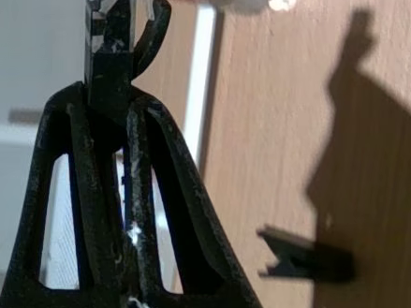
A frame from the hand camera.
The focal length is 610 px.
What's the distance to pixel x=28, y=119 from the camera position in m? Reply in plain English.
From where the picture was taken, pixel x=28, y=119 is about 0.528 metres away.
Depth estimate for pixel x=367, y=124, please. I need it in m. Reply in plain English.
Pixel x=367, y=124 appears at a camera distance of 0.439 metres.
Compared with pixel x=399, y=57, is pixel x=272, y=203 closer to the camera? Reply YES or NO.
NO
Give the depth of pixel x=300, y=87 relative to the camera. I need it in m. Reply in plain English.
Looking through the camera, pixel x=300, y=87 is about 0.474 metres away.
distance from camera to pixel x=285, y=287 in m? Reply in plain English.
In this image, the depth of pixel x=285, y=287 is roughly 0.482 metres.
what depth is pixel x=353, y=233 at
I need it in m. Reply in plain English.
Looking through the camera, pixel x=353, y=233 is about 0.445 metres away.
